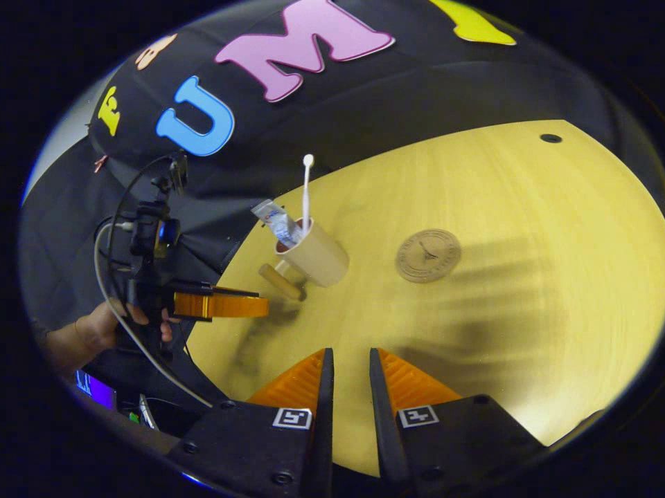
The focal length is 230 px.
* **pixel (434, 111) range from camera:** 406 mm.
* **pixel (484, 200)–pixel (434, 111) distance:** 331 mm.
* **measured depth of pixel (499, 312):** 167 mm.
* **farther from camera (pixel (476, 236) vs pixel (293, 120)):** Pixel (293, 120).
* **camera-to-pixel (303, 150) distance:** 629 mm.
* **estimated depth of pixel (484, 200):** 273 mm.
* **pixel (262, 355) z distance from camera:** 342 mm.
